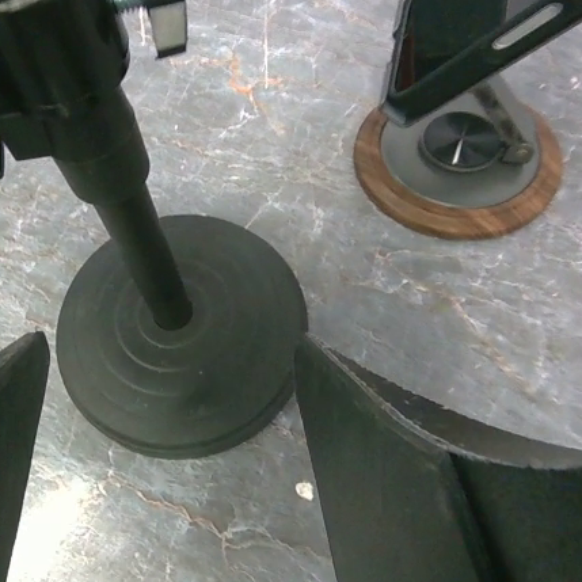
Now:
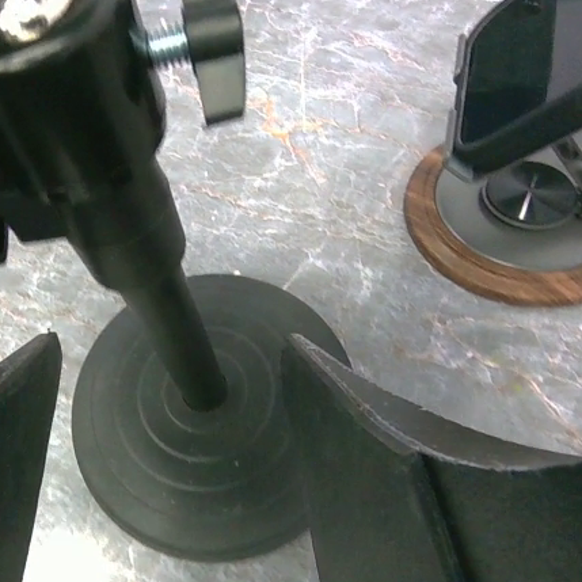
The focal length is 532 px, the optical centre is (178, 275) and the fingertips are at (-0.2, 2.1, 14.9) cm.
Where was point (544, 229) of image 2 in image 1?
[472, 172]
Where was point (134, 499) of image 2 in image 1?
[113, 406]
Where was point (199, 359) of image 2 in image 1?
[168, 283]
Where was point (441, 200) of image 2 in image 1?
[386, 148]
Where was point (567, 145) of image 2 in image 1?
[490, 96]
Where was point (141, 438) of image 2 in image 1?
[118, 355]
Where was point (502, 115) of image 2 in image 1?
[429, 67]
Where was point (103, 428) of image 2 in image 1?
[85, 348]
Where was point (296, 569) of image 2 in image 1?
[252, 461]
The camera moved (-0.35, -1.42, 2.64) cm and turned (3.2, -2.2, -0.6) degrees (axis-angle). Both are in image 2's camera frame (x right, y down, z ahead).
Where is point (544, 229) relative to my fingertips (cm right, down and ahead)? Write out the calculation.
Same point in image 1: (472, 172)
Lens distortion: small
Corrected for the turn = (472, 172) rotated by (-3.2, 2.2, 0.6) degrees = (497, 204)
Shift in x = 497 - 544 = -47 px
Pixels from centre = 497 - 178 = 319 px
Depth = (focal length * move right - pixels from centre * move ahead) / shift = (532 * (-0.35) - 319 * 2.64) / (-47) = (-186.2 - 842.16) / (-47) = -1028.36 / (-47) = 21.9 cm
Right of the camera ≈ 15.3 cm
Down from the camera ≈ -1.9 cm
Offset = (right, down, depth) - fingertips = (15.3, -1.9, 21.9) - (-0.2, 2.1, 14.9) = (15.5, -4.0, 7.0) cm
Between the fingers? no
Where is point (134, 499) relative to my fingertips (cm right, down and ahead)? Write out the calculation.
Same point in image 1: (113, 406)
Lens distortion: small
Corrected for the turn = (113, 406) rotated by (-3.2, 2.2, 0.6) degrees = (131, 437)
Shift in y = 437 - 499 = -62 px
Pixels from centre = 437 - 275 = 162 px
Depth = (focal length * move down - pixels from centre * move ahead) / shift = (532 * (-1.42) - 162 * 2.64) / (-62) = (-755.44 - 427.68) / (-62) = -1183.12 / (-62) = 19.1 cm
Right of the camera = (x - centre x) * depth / focal length = (134 - 178) * 19.1 / 532 = -1.6 cm
Down from the camera = (y - centre y) * depth / focal length = (499 - 275) * 19.1 / 532 = 8.0 cm
Offset = (right, down, depth) - fingertips = (-1.6, 8.0, 19.1) - (-0.2, 2.1, 14.9) = (-1.4, 5.9, 4.2) cm
Between the fingers? no
